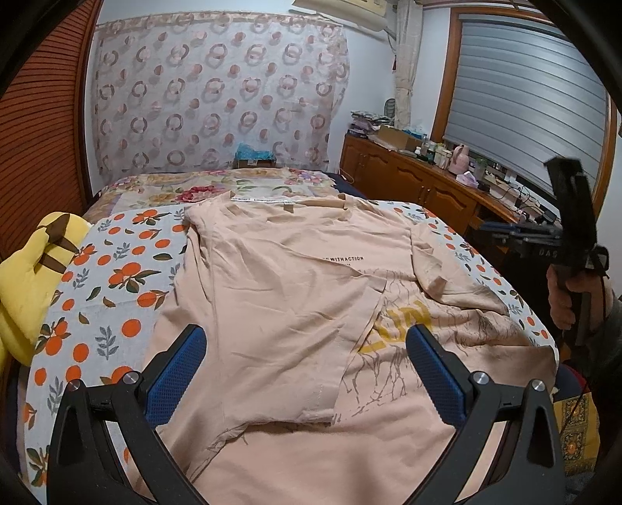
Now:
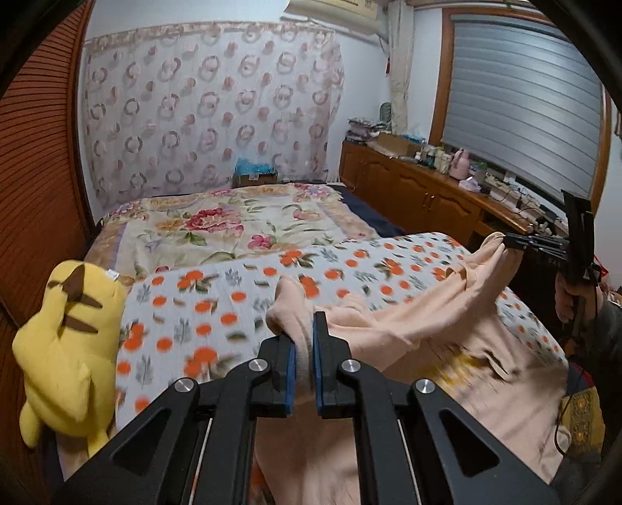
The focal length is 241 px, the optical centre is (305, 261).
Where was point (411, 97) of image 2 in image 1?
[416, 94]
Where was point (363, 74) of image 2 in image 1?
[369, 69]
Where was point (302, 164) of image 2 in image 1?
[302, 154]
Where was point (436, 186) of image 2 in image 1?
[432, 179]
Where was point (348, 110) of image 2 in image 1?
[353, 105]
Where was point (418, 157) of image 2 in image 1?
[418, 152]
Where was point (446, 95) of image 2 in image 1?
[450, 93]
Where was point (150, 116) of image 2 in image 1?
[156, 98]
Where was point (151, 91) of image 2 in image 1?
[159, 75]
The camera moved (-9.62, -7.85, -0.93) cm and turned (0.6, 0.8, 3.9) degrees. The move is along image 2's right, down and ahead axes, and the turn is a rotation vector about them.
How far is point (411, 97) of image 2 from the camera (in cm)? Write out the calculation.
Match in image 1: (416, 94)
Lens distortion: too large to triangulate
Estimated depth ≈ 172.1 cm
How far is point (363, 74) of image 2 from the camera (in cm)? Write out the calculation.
Match in image 1: (369, 69)
Lens distortion: too large to triangulate
Estimated depth ≈ 180.8 cm
